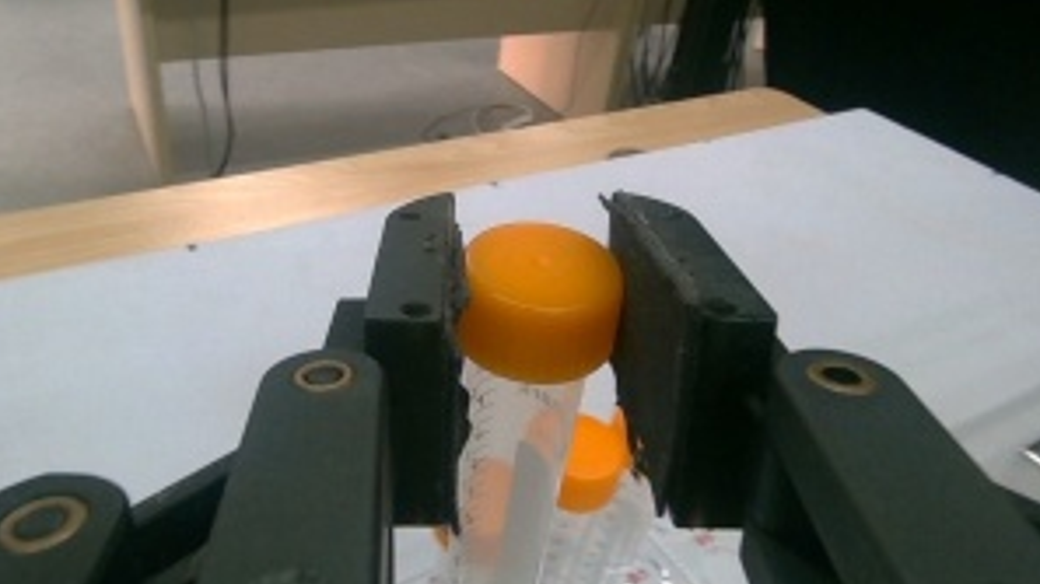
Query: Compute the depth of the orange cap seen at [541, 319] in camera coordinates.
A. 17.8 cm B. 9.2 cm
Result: B.
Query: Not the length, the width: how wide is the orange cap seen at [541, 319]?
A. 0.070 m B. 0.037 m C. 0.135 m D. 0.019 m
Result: D.
